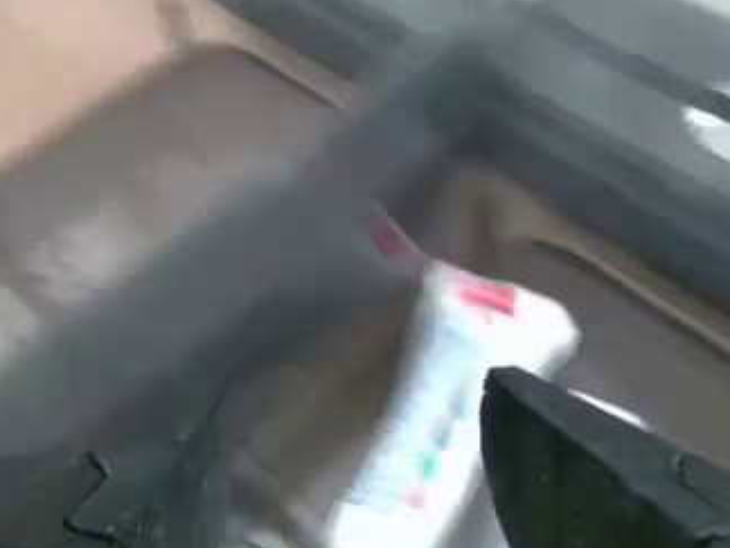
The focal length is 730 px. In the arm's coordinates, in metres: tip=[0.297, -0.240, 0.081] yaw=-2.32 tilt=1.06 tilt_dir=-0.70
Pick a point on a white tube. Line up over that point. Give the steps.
White tube: pixel (435, 447)
Going straight down, the gripper lands at: (355, 530)
Gap right in the image ≈ 0.019 m
Gap up in the image ≈ 0.018 m
Image right, in the arm's axes = (cos(yaw), sin(yaw)) = (cos(-2.32), sin(-2.32)) = (-0.681, -0.732)
Image up, in the arm's axes = (-sin(yaw), cos(yaw)) = (0.732, -0.681)
Move = gap right × image right + gap up × image up = 0.019 × (-0.681, -0.732) + 0.018 × (0.732, -0.681) = (0.000, -0.026) m
Goal = tip + move = (0.297, -0.240) + (0.000, -0.026) = (0.297, -0.266) m
Length of the move = √(0.000² + (-0.026)²) = 0.026 m
Lined up before the move (within 0.02 m)? 0.026 ≥ 0.02, so no
